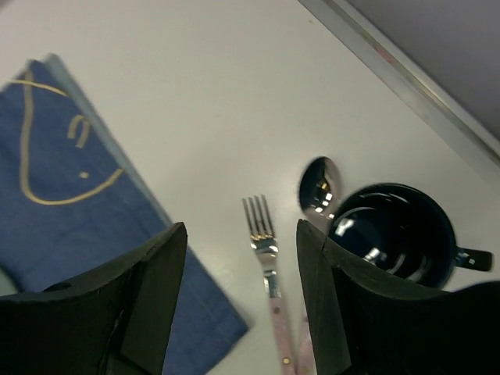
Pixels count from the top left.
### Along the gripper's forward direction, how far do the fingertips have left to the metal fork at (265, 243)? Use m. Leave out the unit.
0.077

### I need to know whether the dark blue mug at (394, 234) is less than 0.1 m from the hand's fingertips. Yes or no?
No.

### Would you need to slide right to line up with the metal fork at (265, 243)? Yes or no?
Yes.

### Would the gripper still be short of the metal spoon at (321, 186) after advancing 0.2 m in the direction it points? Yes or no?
No.

